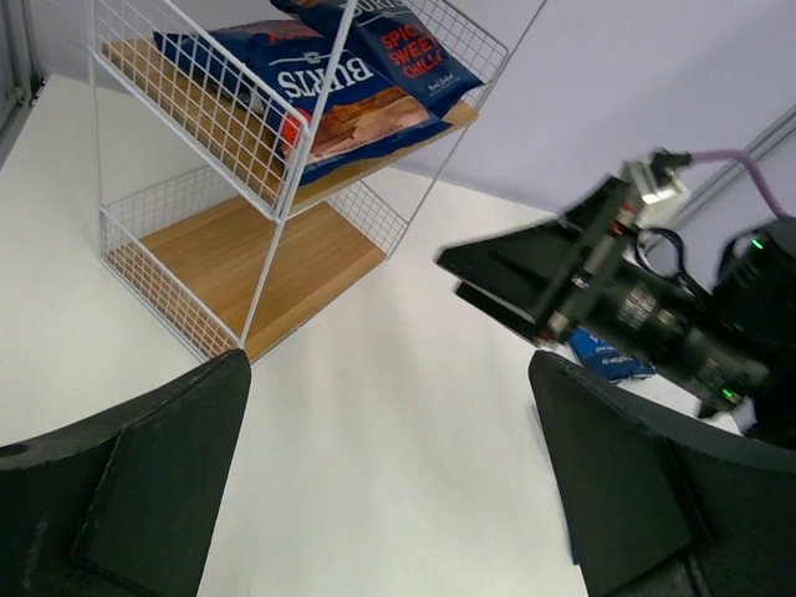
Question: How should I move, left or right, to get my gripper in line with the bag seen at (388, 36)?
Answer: left

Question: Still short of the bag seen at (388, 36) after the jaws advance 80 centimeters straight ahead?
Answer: no

